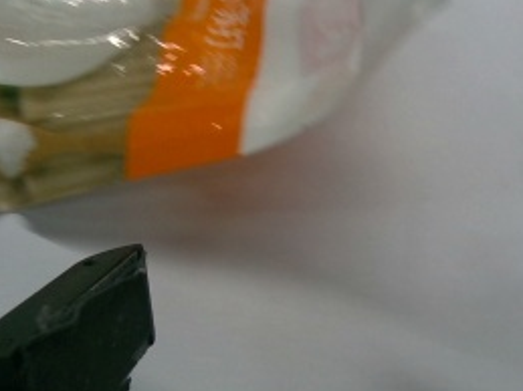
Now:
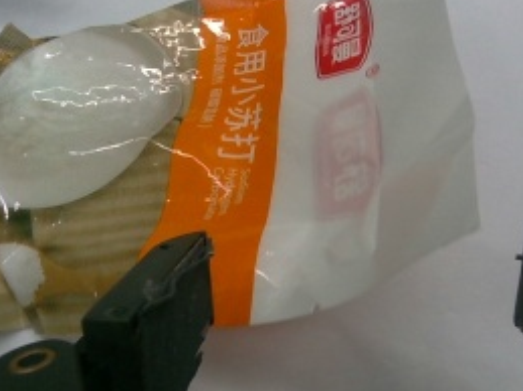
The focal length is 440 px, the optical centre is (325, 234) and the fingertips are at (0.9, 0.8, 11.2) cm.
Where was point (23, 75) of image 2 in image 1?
out of view
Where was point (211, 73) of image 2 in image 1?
out of view
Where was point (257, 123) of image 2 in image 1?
[243, 20]
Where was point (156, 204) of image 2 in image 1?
[146, 82]
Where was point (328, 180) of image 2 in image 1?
[311, 47]
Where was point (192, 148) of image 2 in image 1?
[181, 40]
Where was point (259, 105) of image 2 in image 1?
[244, 6]
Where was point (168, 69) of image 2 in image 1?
out of view
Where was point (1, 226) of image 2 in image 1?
out of view
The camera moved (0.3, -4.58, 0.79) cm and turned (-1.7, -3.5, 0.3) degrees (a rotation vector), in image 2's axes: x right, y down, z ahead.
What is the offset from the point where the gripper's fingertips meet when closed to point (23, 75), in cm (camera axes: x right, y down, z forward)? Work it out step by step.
In image 1: out of view, so can't triangulate
Estimated depth ≈ 17.0 cm
Right of the camera ≈ -11.8 cm
Down from the camera ≈ -6.3 cm
Offset = (right, down, depth) − fingertips = (-11.8, -6.3, 17.0) − (0.9, 0.8, 11.2) = (-12.7, -7.1, 5.8) cm
Between the fingers? no
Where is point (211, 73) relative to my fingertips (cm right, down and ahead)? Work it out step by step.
In image 1: out of view, so can't triangulate
Estimated depth ≈ 17.3 cm
Right of the camera = (x − centre x) × depth ÷ focal length = (211 − 325) × 17.3 ÷ 440 = -4.5 cm
Down from the camera = (y − centre y) × depth ÷ focal length = (73 − 234) × 17.3 ÷ 440 = -6.3 cm
Offset = (right, down, depth) − fingertips = (-4.5, -6.3, 17.3) − (0.9, 0.8, 11.2) = (-5.4, -7.1, 6.1) cm
Between the fingers? no
